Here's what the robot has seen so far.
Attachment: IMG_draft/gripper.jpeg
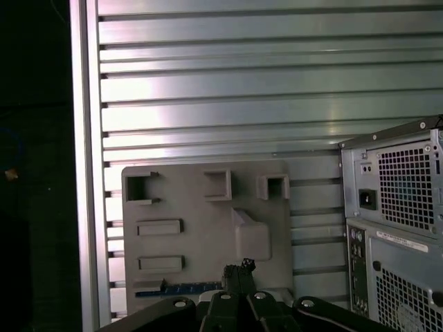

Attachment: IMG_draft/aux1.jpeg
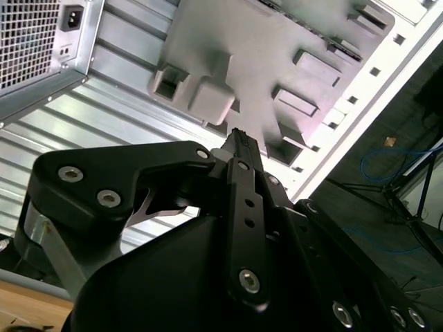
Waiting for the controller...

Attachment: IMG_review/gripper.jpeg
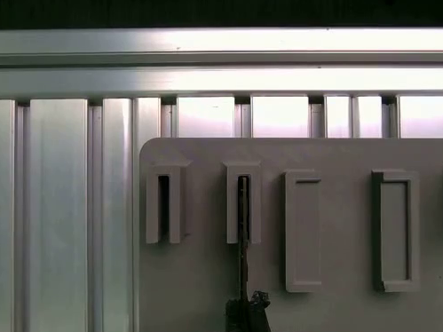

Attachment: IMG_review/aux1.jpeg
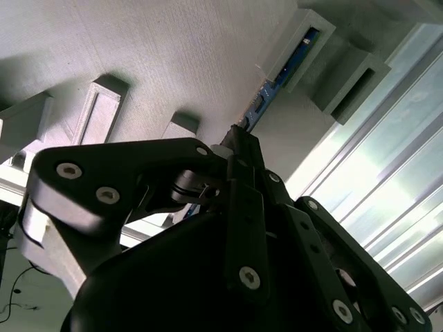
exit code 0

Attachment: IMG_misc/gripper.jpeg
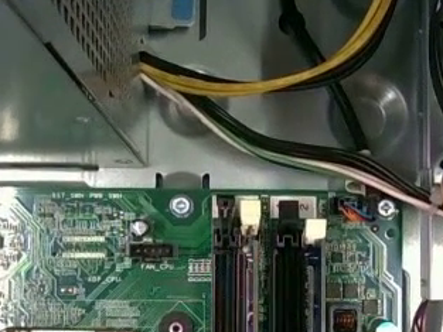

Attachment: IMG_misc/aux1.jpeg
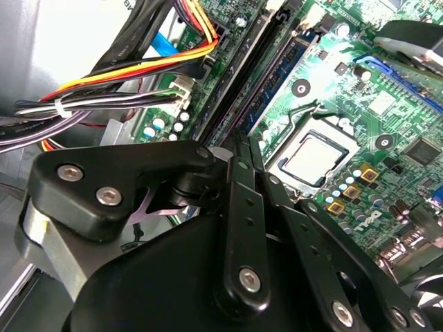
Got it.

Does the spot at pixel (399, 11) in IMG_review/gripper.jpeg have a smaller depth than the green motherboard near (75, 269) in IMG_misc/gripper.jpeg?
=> nope
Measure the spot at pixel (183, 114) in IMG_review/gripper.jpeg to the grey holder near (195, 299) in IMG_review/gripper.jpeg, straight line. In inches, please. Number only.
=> 4
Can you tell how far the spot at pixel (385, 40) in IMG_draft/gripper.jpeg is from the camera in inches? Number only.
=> 15
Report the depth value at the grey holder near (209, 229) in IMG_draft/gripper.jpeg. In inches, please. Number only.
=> 14
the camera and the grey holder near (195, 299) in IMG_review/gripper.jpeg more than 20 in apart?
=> nope
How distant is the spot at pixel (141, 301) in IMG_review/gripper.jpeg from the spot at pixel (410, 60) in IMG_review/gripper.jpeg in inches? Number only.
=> 8
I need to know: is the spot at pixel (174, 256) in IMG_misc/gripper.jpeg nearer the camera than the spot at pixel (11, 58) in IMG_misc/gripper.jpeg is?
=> nope
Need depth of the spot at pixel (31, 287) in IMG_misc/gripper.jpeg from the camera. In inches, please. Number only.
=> 8
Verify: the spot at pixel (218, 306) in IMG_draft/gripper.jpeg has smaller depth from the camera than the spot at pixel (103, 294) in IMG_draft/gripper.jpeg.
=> yep
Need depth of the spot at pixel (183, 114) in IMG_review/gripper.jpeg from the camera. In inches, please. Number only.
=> 7
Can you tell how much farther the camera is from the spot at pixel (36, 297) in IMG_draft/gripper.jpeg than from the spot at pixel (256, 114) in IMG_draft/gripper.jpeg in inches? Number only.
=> 30
